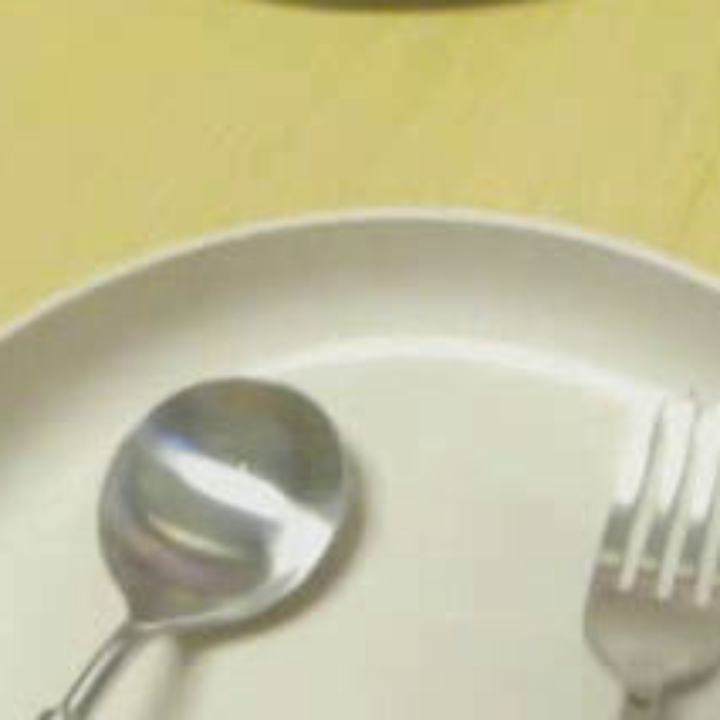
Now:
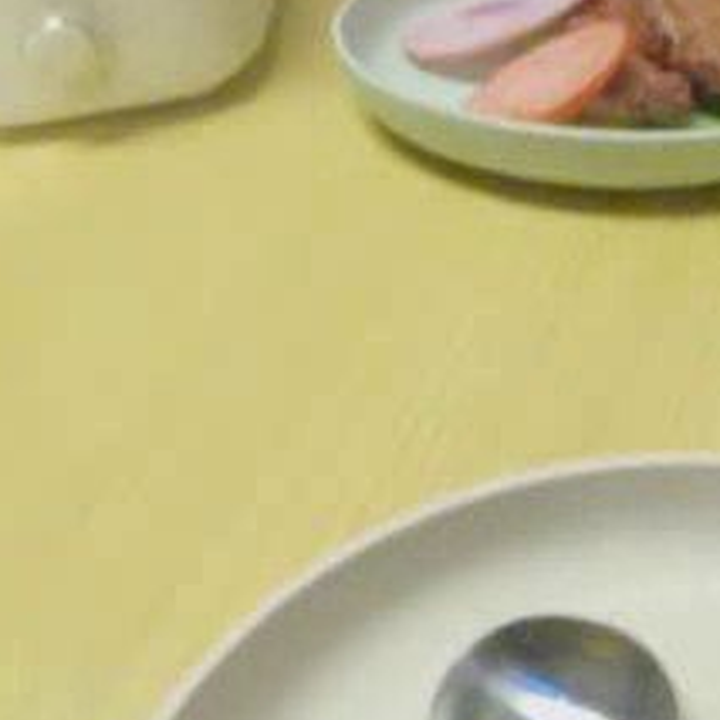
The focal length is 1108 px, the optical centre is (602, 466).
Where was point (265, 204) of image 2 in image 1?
[58, 31]
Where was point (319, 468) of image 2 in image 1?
[59, 268]
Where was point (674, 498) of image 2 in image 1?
[374, 265]
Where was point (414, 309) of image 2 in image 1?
[174, 115]
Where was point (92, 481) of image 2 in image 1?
out of view
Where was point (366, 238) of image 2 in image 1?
[142, 54]
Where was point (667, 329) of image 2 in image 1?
[423, 117]
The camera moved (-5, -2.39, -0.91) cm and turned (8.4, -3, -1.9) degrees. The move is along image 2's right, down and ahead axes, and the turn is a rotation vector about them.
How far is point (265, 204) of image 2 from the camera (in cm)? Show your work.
Match in image 1: (58, 31)
Lens distortion: too large to triangulate
Estimated depth ~ 36.1 cm
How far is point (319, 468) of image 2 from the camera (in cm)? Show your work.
Match in image 1: (59, 268)
Lens distortion: too large to triangulate
Estimated depth ~ 27.1 cm
